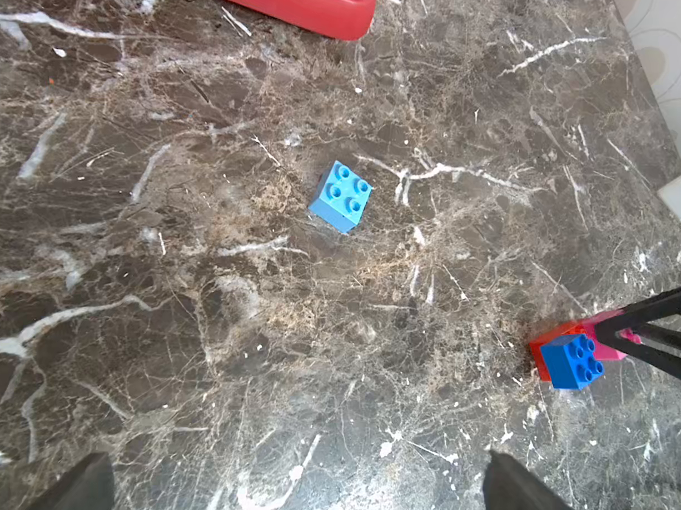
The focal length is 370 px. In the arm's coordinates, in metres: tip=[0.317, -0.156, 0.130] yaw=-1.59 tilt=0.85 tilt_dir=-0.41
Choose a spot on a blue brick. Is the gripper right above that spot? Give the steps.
Blue brick: pixel (342, 196)
Spot straight below the gripper: (209, 427)
Error right in the picture ≈ 0.075 m
Error up in the picture ≈ 0.134 m
Picture right, in the arm's axes = (cos(yaw), sin(yaw)) = (cos(-1.59), sin(-1.59)) = (-0.019, -1.000)
Picture up, in the arm's axes = (-sin(yaw), cos(yaw)) = (1.000, -0.019)
Move = error right * picture right + error up * picture up = 0.075 * (-0.019, -1.000) + 0.134 * (1.000, -0.019) = (0.133, -0.078) m
New position = tip + move = (0.317, -0.156) + (0.133, -0.078) = (0.450, -0.234) m
Length of the move = sqrt(0.133^2 + (-0.078)^2) = 0.154 m
Lined up (within 0.02 m)? 0.154 >= 0.02, so no
